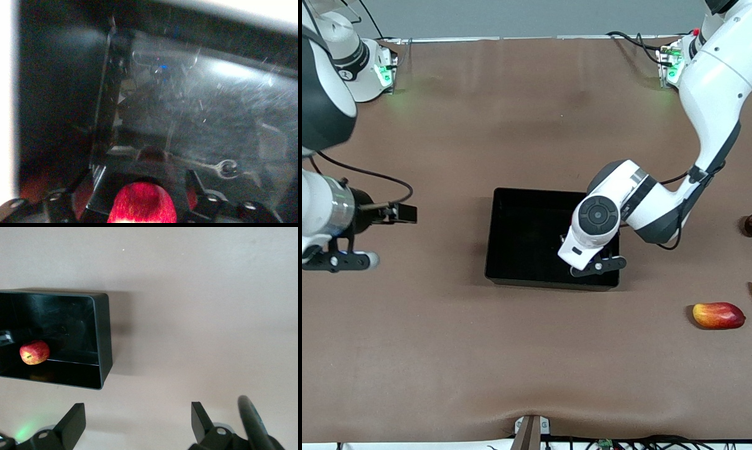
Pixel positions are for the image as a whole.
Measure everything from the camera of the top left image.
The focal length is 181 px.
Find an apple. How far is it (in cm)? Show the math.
Position in the image: (144, 205)
Endpoints: (113, 202), (172, 202)
Apparent span = 172 - 113 = 59 px
Real span ≈ 6.0 cm
Distance = focal length · real span / apparent span = 181 · 6.0 / 59 = 18.4 cm
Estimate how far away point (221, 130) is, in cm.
18.3
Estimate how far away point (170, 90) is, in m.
0.175
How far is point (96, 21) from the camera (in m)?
0.139
